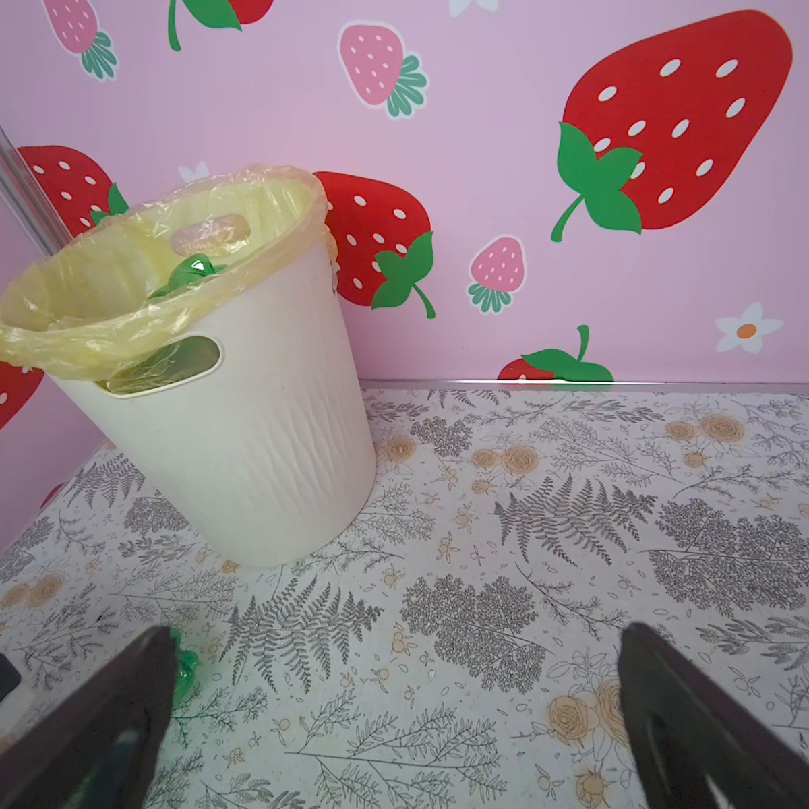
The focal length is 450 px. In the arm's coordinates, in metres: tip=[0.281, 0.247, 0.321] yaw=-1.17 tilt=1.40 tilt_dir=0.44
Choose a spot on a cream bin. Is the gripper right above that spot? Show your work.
Cream bin: at (249, 456)
Spot straight below the gripper: below the image
Offset right in the image ≈ -0.154 m
Offset up in the image ≈ 0.231 m
Image right, in the arm's axes = (cos(yaw), sin(yaw)) = (cos(-1.17), sin(-1.17)) = (0.390, -0.921)
Image up, in the arm's axes = (-sin(yaw), cos(yaw)) = (0.921, 0.390)
Move = offset right · image right + offset up · image up = -0.154 · (0.390, -0.921) + 0.231 · (0.921, 0.390) = (0.153, 0.232) m
Goal = tip + move = (0.281, 0.247) + (0.153, 0.232) = (0.434, 0.479) m
Distance to move = √(0.153² + 0.232²) = 0.278 m
Lined up (within 0.02 m)? 0.278 ≥ 0.02, so no
